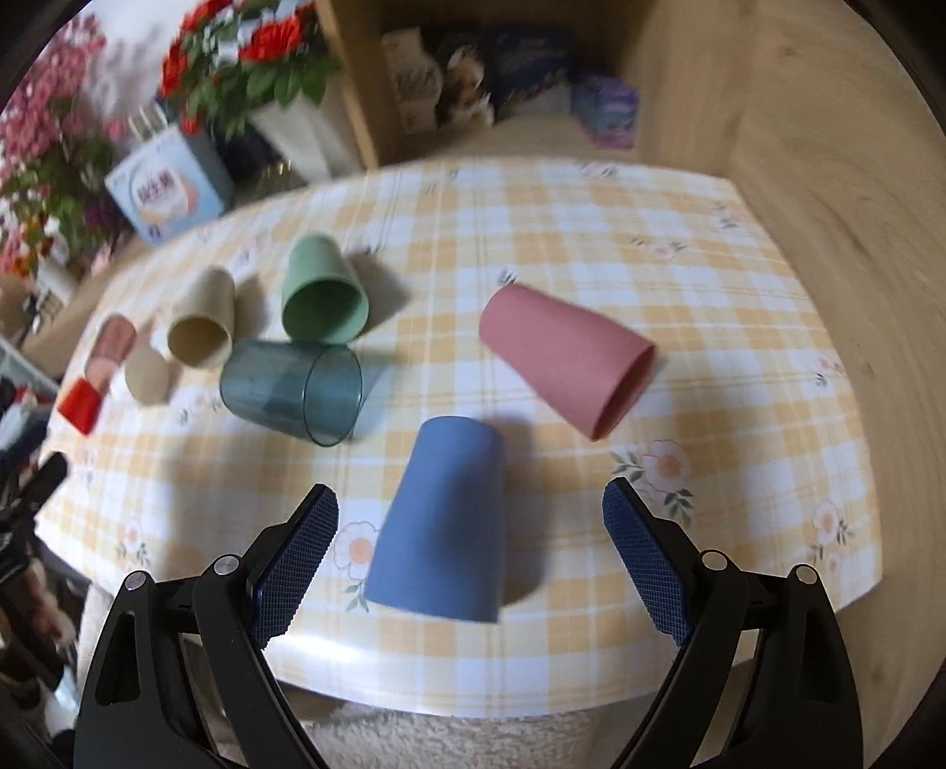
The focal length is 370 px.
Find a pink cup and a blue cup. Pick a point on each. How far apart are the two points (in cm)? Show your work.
Pink cup: at (589, 367), depth ≈ 18.6 cm
Blue cup: at (438, 562), depth ≈ 14.6 cm
Difference across the image ≈ 11.6 cm
Depth difference = 18.6 - 14.6 = 4.0 cm
Distance = √(difference across the image² + depth difference²) = √(11.6² + 4.0²) = 12.3 cm
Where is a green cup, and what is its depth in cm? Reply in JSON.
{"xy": [323, 294], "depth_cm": 31.5}
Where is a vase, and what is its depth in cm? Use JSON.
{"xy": [310, 134], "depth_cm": 38.1}
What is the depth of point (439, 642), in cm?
18.2
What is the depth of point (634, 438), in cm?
23.0
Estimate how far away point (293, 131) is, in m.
0.369
